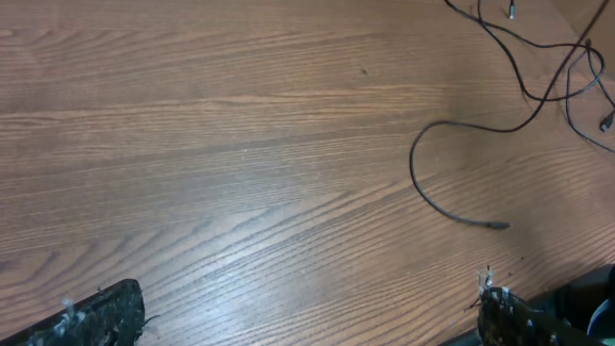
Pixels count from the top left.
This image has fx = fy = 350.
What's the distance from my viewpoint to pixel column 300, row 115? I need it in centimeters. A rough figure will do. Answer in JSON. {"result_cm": 48}
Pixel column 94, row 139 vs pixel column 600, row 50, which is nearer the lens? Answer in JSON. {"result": "pixel column 94, row 139"}
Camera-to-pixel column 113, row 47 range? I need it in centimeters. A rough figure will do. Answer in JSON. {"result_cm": 45}
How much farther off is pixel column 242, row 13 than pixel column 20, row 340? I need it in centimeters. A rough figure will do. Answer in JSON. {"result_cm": 48}
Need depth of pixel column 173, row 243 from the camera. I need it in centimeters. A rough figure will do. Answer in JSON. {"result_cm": 36}
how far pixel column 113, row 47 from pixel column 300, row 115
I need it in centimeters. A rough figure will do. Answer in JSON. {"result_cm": 26}
